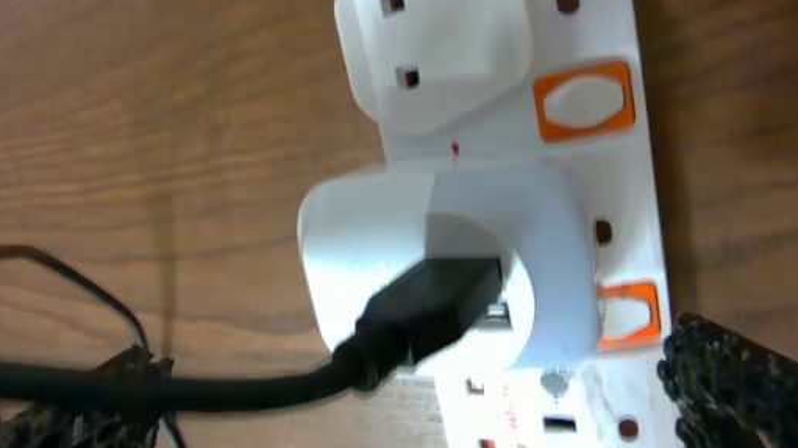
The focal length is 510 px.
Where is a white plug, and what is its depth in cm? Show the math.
Location: (430, 2)
Opposite edges: (343, 47), (527, 12)
Apparent size = sqrt((527 - 343)**2 + (47 - 12)**2) = 187 px
Actual size ~ 4.6 cm
Distance = focal length * actual size / apparent size = 510 * 4.6 / 187 = 12.5 cm
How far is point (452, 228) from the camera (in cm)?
9.9
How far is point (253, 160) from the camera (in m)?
0.19
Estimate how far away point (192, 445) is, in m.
0.26
